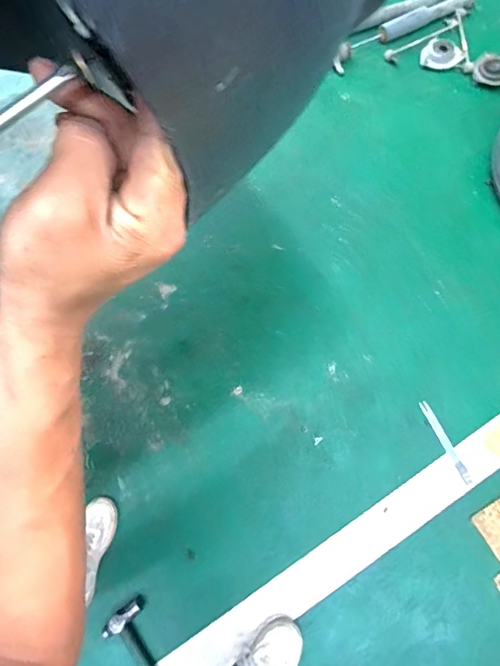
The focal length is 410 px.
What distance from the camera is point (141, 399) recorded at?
1180 millimetres

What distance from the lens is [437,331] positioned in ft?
3.805

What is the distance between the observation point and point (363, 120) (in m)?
1.448

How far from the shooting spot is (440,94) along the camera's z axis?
4.801ft

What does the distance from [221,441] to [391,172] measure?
1037mm

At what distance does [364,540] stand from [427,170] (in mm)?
1160

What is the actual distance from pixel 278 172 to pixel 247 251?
29.0 cm

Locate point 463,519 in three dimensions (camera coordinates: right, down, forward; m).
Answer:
(0.544, 0.474, 1.029)

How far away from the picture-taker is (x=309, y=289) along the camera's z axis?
1270mm

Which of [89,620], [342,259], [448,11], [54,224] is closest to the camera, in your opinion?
[54,224]

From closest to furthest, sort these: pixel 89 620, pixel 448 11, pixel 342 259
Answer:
pixel 89 620 → pixel 342 259 → pixel 448 11

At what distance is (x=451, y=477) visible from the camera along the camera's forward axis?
3.506 feet

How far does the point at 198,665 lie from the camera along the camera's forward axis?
1.006 metres

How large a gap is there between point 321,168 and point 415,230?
1.230ft

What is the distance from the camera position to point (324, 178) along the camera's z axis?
1.360 meters

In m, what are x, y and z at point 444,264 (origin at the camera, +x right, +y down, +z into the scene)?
(0.597, -0.212, 1.246)

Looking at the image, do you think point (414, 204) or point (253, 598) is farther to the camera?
point (414, 204)

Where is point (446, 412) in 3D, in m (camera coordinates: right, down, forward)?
(0.547, 0.223, 1.129)

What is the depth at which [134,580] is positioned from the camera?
104.2cm

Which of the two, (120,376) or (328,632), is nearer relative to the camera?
(328,632)

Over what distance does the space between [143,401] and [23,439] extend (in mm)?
989

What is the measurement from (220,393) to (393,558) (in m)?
0.609

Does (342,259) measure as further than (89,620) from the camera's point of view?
Yes
